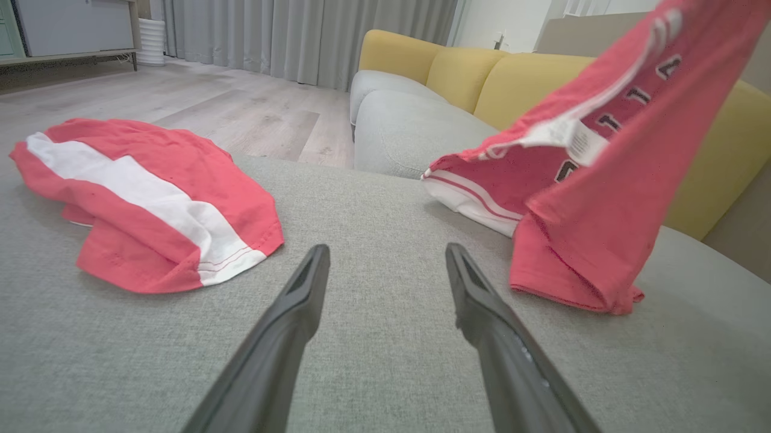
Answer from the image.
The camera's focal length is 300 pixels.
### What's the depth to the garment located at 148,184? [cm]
Close to 22 cm.

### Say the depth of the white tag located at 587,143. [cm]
Close to 22 cm.

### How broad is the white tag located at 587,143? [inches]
Maybe 1 in.

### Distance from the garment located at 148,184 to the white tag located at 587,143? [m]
Straight line: 0.33 m.

